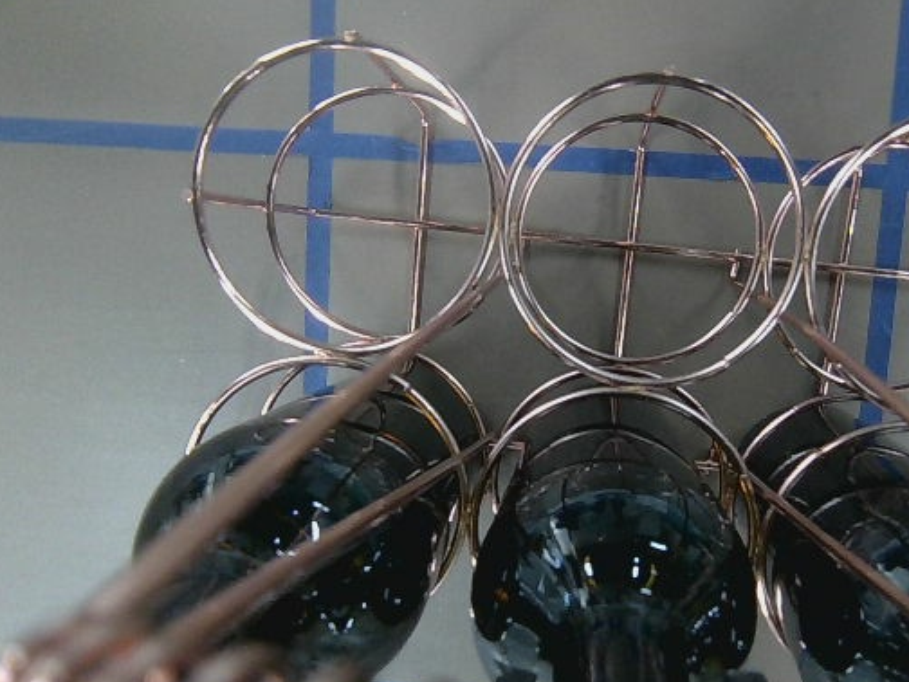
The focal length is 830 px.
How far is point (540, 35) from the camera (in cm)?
33.4
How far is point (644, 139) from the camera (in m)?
0.336
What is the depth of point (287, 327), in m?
0.354
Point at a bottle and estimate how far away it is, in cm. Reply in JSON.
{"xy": [614, 590], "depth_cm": 17.8}
